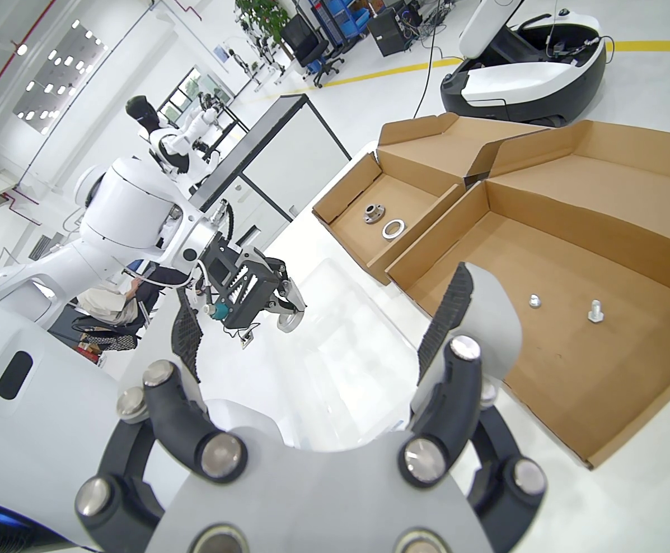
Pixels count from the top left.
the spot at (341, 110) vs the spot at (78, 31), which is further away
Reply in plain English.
Of the two, the spot at (341, 110) and the spot at (78, 31), the farther is the spot at (78, 31).
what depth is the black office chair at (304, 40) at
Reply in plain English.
The camera is separated from the black office chair at (304, 40) by 3.62 meters.
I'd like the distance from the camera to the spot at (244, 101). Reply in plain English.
The range from the camera to the spot at (244, 101) is 4.57 meters.
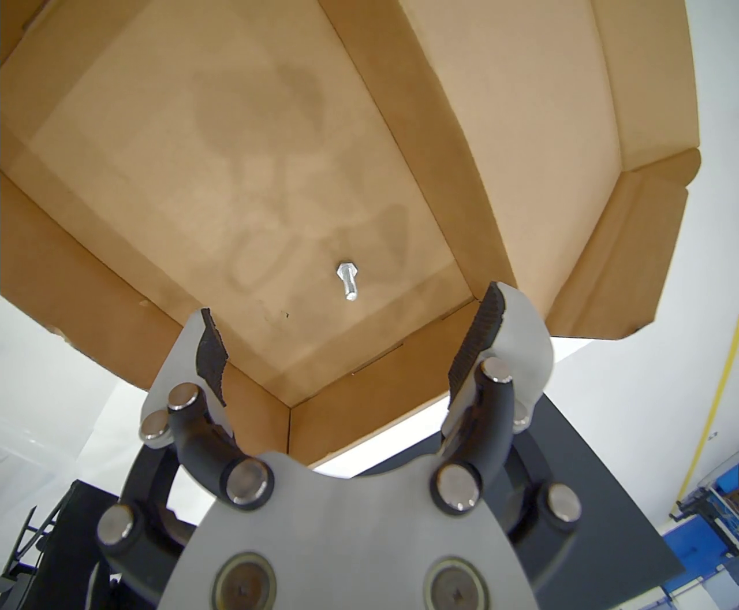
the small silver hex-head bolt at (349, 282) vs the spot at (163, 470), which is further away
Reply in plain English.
Of the two, the small silver hex-head bolt at (349, 282) and the spot at (163, 470), the farther is the small silver hex-head bolt at (349, 282).
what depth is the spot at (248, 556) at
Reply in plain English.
The camera is separated from the spot at (248, 556) by 0.05 meters.
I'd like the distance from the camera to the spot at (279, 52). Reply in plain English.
The range from the camera to the spot at (279, 52) is 0.14 meters.
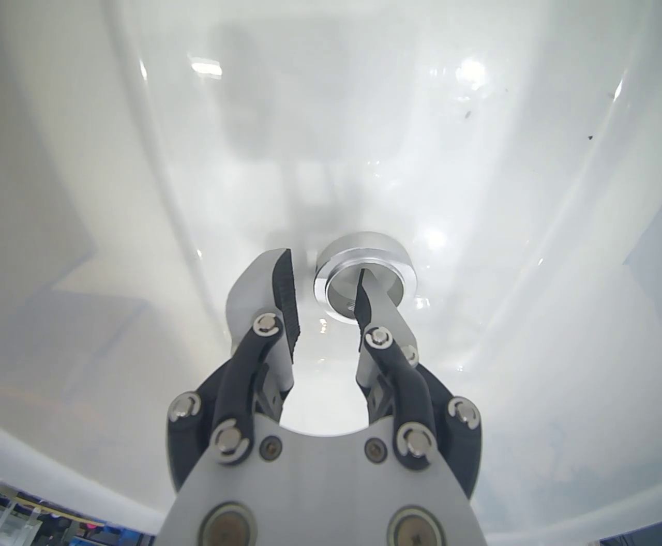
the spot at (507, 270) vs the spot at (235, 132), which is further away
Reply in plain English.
Of the two, the spot at (507, 270) and the spot at (235, 132), the farther is the spot at (507, 270).
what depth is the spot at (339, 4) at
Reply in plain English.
The camera is separated from the spot at (339, 4) by 0.07 meters.
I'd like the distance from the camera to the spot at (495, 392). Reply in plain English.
The range from the camera to the spot at (495, 392) is 0.19 meters.
